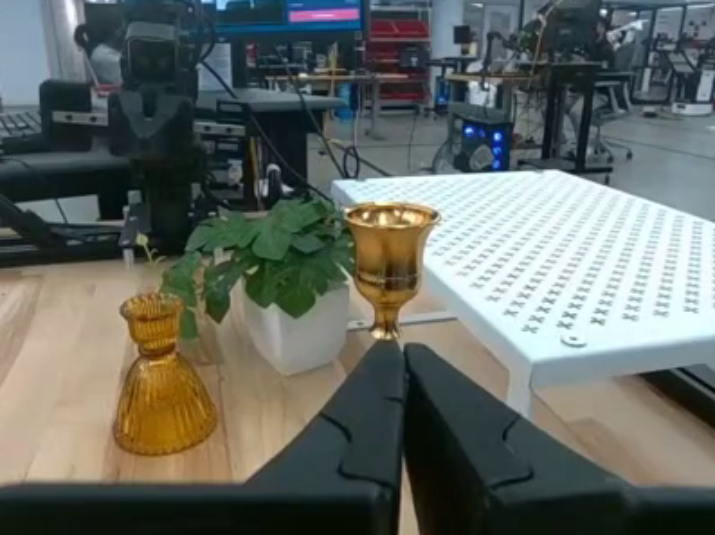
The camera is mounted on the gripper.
Vertical direction of the ribbed amber holder at pixel [168, 415] from the brass cup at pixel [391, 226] in the frame: down
Since the brass cup won't move, the ribbed amber holder at pixel [168, 415] must go to the right in the image to meet it.
Pushing the brass cup to the ribbed amber holder at pixel [168, 415] moves it, in depth from the camera, farther
